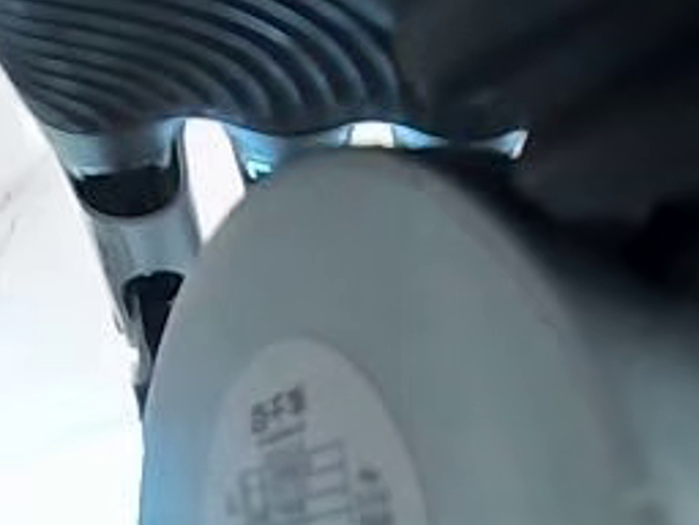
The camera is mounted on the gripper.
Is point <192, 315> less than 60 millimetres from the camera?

no

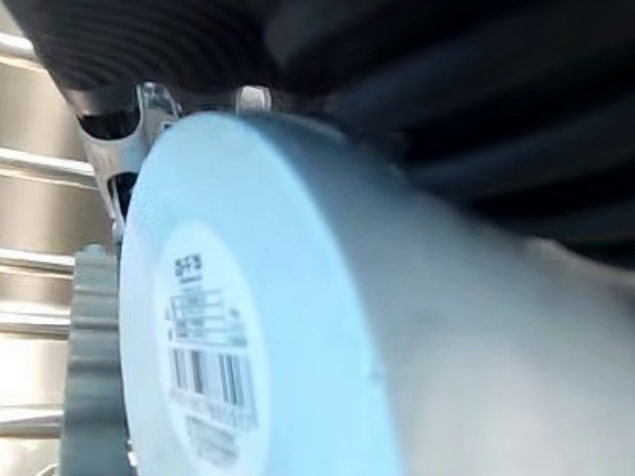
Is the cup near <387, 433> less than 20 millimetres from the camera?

no

